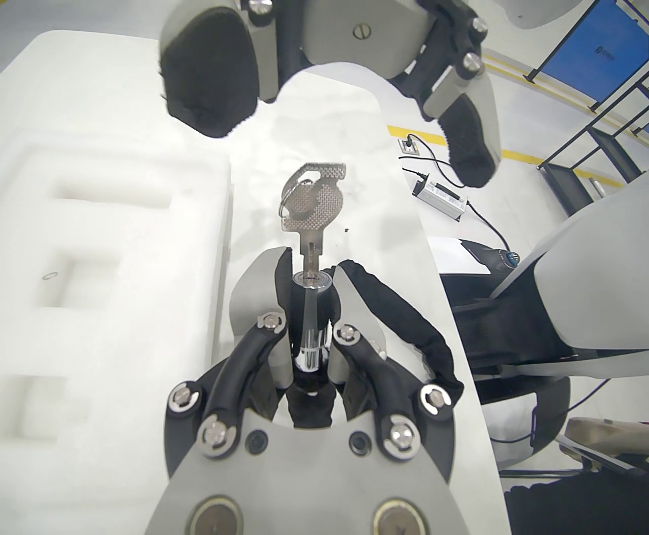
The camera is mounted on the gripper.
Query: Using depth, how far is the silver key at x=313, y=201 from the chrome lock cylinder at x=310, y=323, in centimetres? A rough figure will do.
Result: 5
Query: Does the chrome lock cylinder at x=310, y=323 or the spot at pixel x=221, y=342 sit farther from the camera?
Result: spot at pixel x=221, y=342
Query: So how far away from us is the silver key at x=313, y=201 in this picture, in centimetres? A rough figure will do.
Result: 10
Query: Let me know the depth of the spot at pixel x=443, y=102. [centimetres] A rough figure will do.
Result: 10
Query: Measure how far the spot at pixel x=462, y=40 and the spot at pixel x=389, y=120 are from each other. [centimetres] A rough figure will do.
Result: 181
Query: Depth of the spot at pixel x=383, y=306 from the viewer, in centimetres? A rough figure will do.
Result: 25
